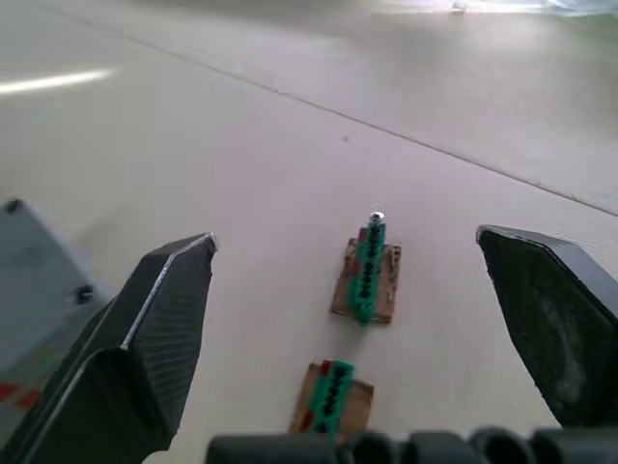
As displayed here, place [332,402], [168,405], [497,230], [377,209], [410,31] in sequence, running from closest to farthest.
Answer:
[168,405]
[497,230]
[332,402]
[377,209]
[410,31]

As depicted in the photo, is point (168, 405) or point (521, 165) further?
point (521, 165)

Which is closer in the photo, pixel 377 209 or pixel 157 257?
pixel 157 257

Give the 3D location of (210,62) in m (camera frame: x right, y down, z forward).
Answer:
(-0.084, -0.142, 0.320)

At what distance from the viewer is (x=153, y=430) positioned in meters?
0.07

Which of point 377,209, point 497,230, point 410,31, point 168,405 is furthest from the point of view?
point 410,31

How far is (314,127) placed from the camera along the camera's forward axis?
10.10 inches

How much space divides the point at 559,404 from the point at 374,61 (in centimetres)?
28.6

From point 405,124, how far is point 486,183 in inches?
2.74

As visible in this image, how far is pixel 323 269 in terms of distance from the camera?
7.20 inches

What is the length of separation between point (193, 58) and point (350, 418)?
1.018 feet

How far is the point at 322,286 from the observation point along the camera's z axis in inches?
6.97

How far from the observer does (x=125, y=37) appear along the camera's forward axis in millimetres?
368

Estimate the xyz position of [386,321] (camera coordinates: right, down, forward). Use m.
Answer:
(0.034, 0.040, 0.162)

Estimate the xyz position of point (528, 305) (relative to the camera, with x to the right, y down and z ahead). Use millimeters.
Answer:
(46, 16, 78)

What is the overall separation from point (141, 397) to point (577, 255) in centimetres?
8.2

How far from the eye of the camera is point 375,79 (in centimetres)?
28.5

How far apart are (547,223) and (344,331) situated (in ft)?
0.38

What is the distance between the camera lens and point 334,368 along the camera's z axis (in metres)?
0.14

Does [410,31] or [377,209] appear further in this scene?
[410,31]

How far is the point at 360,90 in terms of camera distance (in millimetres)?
277

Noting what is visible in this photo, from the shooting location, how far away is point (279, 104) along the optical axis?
10.82 inches

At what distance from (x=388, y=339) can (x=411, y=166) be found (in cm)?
10.9
